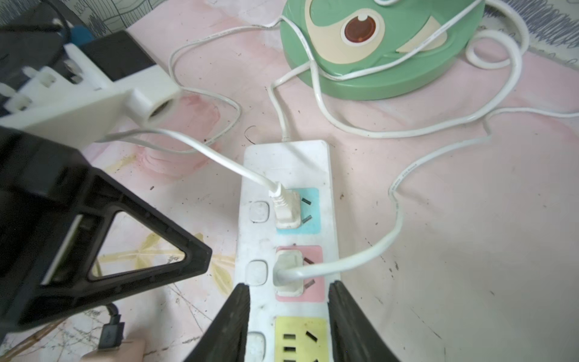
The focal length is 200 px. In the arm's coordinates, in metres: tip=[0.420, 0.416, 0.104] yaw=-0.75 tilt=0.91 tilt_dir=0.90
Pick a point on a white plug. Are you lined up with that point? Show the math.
White plug: at (286, 199)
Going straight down, the gripper lands at: (294, 290)
Gap right in the picture ≈ -0.003 m
Gap up in the picture ≈ 0.052 m
Picture right, in the arm's axes = (cos(yaw), sin(yaw)) = (cos(-0.75), sin(-0.75)) = (0.732, -0.682)
Picture up, in the arm's axes = (-sin(yaw), cos(yaw)) = (0.682, 0.732)
Move = gap right · picture right + gap up · picture up = -0.003 · (0.732, -0.682) + 0.052 · (0.682, 0.732) = (0.033, 0.040) m
New position = tip + move = (0.420, 0.416) + (0.033, 0.040) = (0.453, 0.456) m
Distance to move = √(0.033² + 0.040²) = 0.052 m
Lined up (within 0.02 m)? 0.052 ≥ 0.02, so no
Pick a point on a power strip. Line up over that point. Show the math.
Power strip: at (294, 163)
Going straight down, the gripper lands at: (294, 290)
Gap right in the picture ≈ 0.000 m
Gap up in the picture ≈ 0.092 m
Picture right, in the arm's axes = (cos(yaw), sin(yaw)) = (cos(-0.75), sin(-0.75)) = (0.732, -0.682)
Picture up, in the arm's axes = (-sin(yaw), cos(yaw)) = (0.682, 0.732)
Move = gap right · picture right + gap up · picture up = 0.000 · (0.732, -0.682) + 0.092 · (0.682, 0.732) = (0.063, 0.067) m
New position = tip + move = (0.420, 0.416) + (0.063, 0.067) = (0.483, 0.483) m
Distance to move = √(0.063² + 0.067²) = 0.092 m
Lined up to begin with (within 0.02 m)? 0.092 ≥ 0.02, so no
